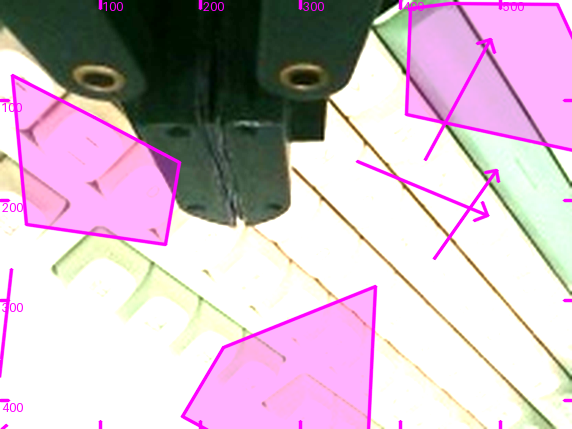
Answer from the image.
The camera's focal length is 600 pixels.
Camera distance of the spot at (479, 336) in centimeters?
Roughly 19.8 cm from the viewpoint.
